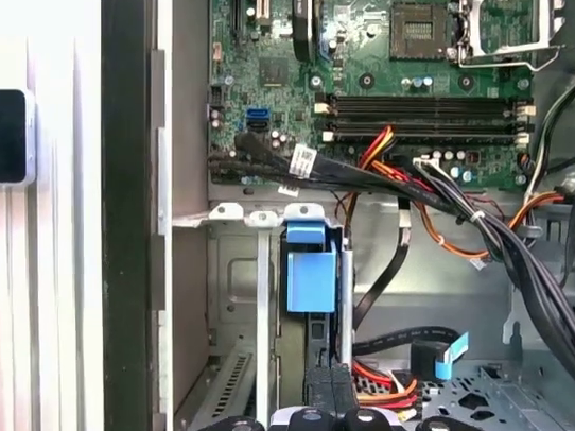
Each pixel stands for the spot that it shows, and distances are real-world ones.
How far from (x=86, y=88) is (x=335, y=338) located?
287mm

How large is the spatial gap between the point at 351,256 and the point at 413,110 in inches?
6.34

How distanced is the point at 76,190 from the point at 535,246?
1.166ft

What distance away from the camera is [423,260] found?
33.8cm

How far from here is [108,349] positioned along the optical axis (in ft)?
0.572

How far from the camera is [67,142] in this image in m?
0.349

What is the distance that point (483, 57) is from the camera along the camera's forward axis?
306mm

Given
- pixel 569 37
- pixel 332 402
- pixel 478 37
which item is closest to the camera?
pixel 332 402

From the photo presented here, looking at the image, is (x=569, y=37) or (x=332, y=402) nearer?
(x=332, y=402)

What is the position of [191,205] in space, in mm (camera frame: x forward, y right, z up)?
(290, -65, 7)

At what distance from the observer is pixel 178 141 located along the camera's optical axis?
0.846 feet

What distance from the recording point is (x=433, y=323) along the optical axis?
34.1 centimetres

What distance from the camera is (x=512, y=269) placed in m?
0.244

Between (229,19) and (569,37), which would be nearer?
(569,37)

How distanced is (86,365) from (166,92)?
0.282 metres

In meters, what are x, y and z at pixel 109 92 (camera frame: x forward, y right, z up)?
(0.169, -0.071, 0.049)

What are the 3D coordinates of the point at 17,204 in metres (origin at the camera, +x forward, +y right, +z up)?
(0.354, -0.224, 0.009)

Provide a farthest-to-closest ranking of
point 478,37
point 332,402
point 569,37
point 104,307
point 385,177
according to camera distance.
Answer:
1. point 478,37
2. point 569,37
3. point 385,177
4. point 104,307
5. point 332,402

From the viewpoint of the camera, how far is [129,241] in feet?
0.564

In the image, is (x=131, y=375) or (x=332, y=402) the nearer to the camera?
(x=332, y=402)

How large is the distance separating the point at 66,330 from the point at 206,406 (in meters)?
0.175

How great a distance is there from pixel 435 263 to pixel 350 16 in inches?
8.06

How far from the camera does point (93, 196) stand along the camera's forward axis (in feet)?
1.150
